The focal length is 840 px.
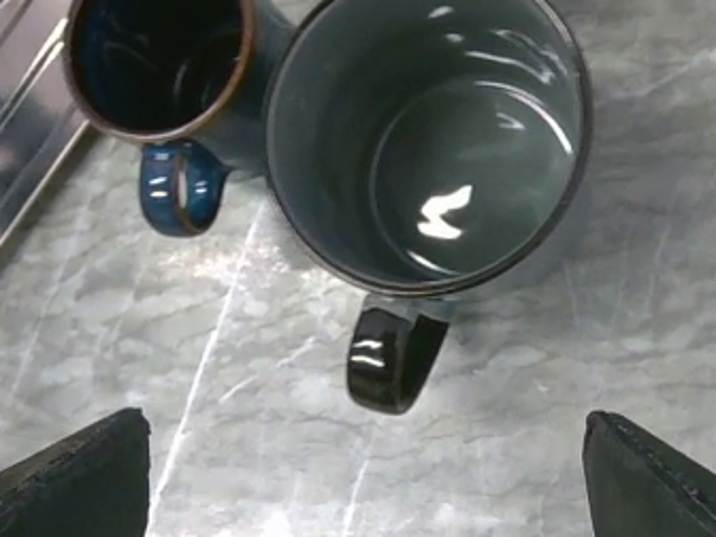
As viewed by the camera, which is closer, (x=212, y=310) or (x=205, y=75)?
(x=205, y=75)

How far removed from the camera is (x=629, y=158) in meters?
0.290

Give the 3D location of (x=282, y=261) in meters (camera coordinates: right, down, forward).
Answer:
(-0.029, -0.002, 0.325)

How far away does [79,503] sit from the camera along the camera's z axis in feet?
0.383

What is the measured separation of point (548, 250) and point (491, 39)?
74 millimetres

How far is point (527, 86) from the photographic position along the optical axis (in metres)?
0.294

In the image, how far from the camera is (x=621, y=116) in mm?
292

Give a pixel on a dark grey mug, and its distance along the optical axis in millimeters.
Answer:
[433,120], 306 millimeters

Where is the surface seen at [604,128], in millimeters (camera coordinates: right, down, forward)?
(86, -49, 294)

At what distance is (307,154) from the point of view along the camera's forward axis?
252mm

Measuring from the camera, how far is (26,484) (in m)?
0.106

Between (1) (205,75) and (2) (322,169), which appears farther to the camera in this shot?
(1) (205,75)

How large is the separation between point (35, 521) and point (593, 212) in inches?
9.09

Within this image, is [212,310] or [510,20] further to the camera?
[212,310]

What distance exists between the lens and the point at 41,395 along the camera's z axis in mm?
352

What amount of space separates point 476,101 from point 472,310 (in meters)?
0.075

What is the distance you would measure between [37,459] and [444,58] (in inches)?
8.12

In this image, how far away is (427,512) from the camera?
30.0 centimetres
